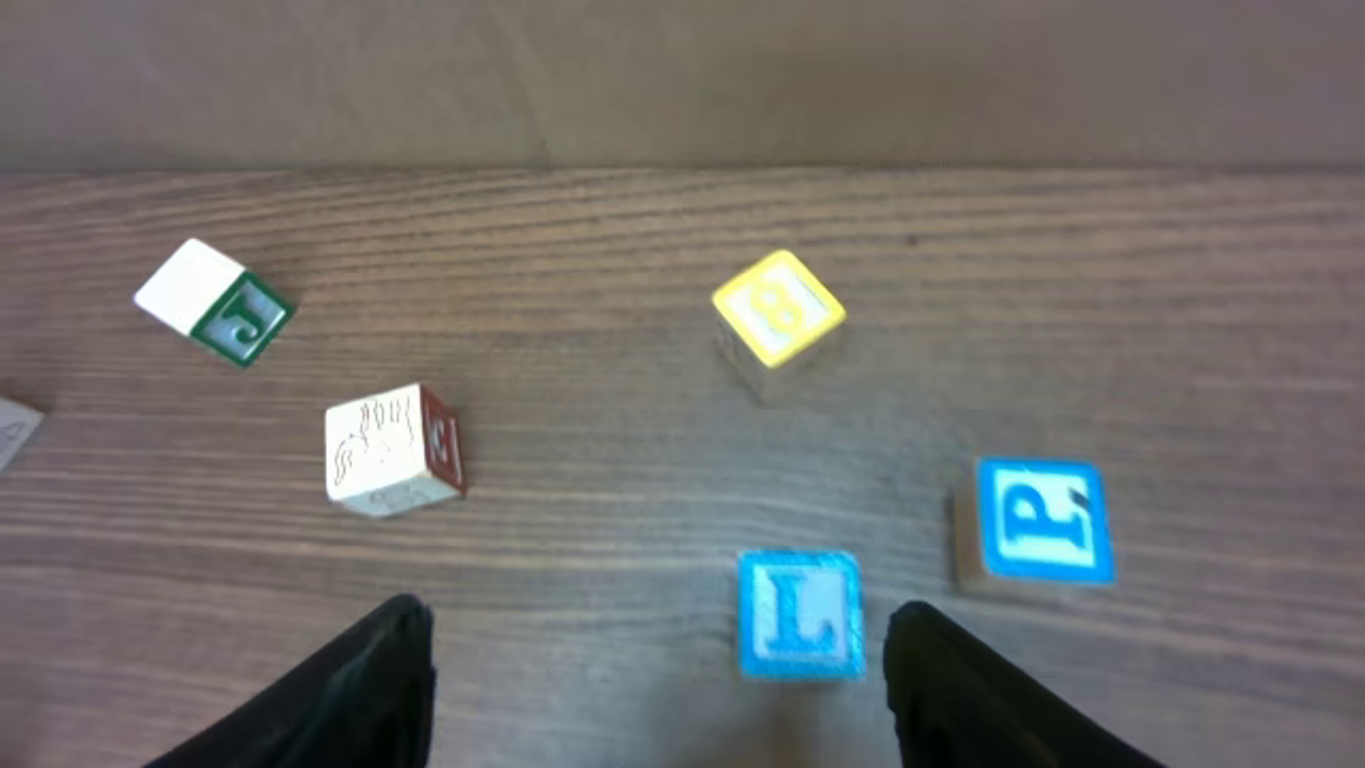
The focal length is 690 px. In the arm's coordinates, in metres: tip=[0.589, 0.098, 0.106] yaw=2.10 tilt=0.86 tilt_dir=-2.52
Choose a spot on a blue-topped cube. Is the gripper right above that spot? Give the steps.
Blue-topped cube: pixel (798, 585)
Going straight down, the gripper lands at: (717, 667)
Offset right in the image: about 0.023 m
Offset up in the image: about 0.018 m
Image right, in the arm's axes = (cos(yaw), sin(yaw)) = (cos(2.10), sin(2.10)) = (-0.505, 0.863)
Image up, in the arm's axes = (-sin(yaw), cos(yaw)) = (-0.863, -0.505)
Move = offset right * image right + offset up * image up = 0.023 * (-0.505, 0.863) + 0.018 * (-0.863, -0.505) = (-0.027, 0.011) m
Goal = tip + move = (0.589, 0.098) + (-0.027, 0.011) = (0.562, 0.109) m
Distance to move = sqrt((-0.027)^2 + 0.011^2) = 0.029 m
Lined up (within 0.02 m)? 0.029 >= 0.02, so no
